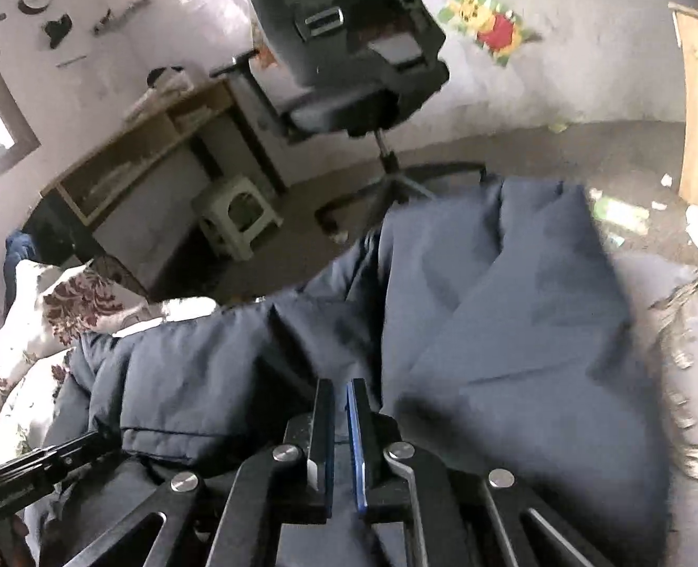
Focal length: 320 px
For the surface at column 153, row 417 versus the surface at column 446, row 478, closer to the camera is the surface at column 446, row 478.
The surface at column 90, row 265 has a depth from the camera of 47 centimeters.
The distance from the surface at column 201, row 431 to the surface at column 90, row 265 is 56 centimeters.
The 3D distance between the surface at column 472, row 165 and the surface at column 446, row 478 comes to 110 centimeters.
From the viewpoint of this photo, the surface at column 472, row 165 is 98 centimeters away.
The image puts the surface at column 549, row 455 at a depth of 7 centimeters.
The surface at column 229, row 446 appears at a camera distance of 13 centimeters.
